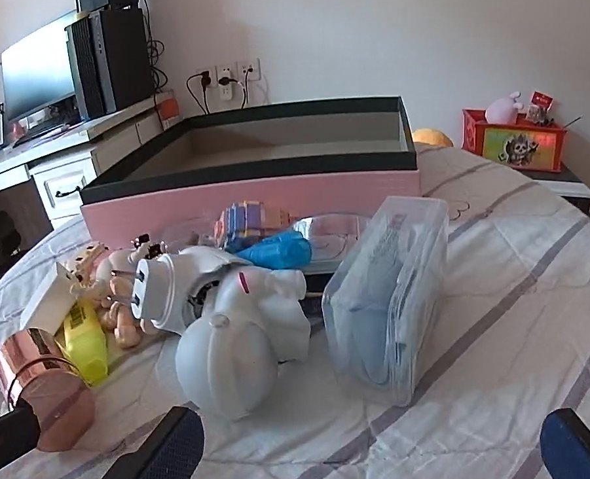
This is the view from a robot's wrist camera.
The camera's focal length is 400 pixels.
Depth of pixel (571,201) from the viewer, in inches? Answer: 40.5 in
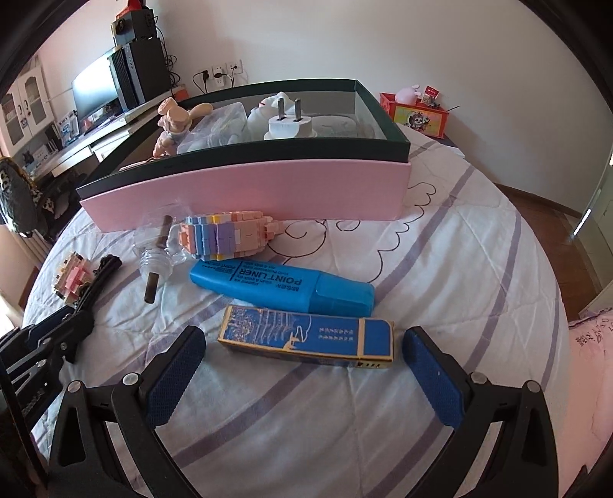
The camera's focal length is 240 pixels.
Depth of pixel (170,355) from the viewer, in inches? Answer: 3.1 in
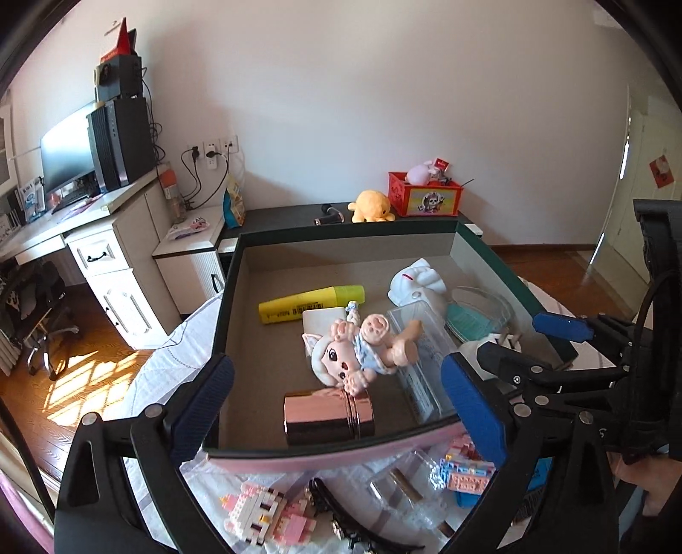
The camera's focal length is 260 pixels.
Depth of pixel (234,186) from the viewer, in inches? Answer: 41.6 in
